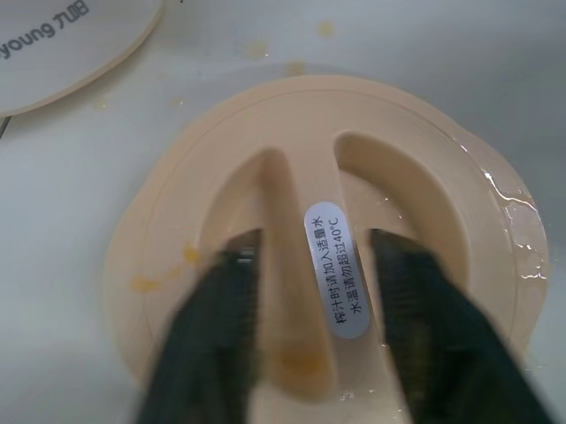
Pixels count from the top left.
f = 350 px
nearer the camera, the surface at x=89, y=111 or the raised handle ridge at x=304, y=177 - The raised handle ridge at x=304, y=177
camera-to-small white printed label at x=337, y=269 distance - 96 millimeters
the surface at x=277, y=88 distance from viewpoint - 119 millimeters
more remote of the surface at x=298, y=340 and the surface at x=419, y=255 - The surface at x=298, y=340
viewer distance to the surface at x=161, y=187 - 108 millimeters
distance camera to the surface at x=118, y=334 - 98 millimeters
